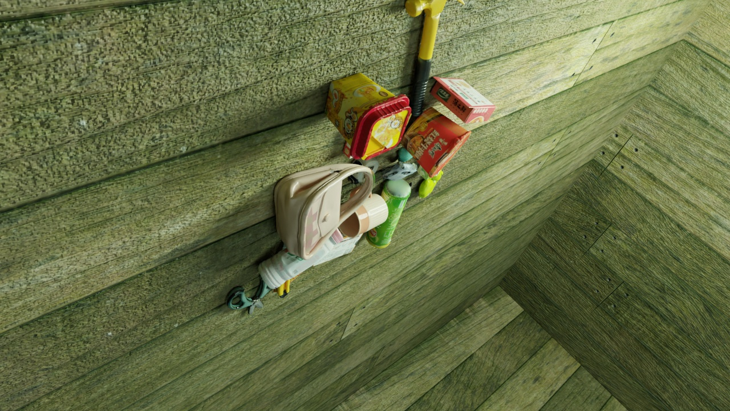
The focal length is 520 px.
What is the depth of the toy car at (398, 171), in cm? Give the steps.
Endpoints: (384, 179), (415, 163)
Actual size ≈ 8.5 cm
Size in the image = √((415 - 384)² + (179 - 163)²) = 35 px
Depth = focal length × actual size / size in the image = 520 × 8.5 / 35 = 126.3 cm
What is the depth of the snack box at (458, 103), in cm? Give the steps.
Endpoints: (434, 76), (486, 120)
Actual size ≈ 15.1 cm
Size in the image = √((486 - 434)² + (120 - 76)²) = 68 px
Depth = focal length × actual size / size in the image = 520 × 15.1 / 68 = 115.5 cm
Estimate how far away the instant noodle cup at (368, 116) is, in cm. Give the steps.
Endpoints: (361, 73), (361, 159)
Actual size ≈ 15.2 cm
Size in the image = 159 - 73 = 86 px
Depth = focal length × actual size / size in the image = 520 × 15.2 / 86 = 91.9 cm
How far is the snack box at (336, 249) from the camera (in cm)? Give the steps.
Endpoints: (313, 264), (361, 235)
Actual size ≈ 14.0 cm
Size in the image = √((361 - 313)² + (264 - 235)²) = 56 px
Depth = focal length × actual size / size in the image = 520 × 14.0 / 56 = 130.0 cm
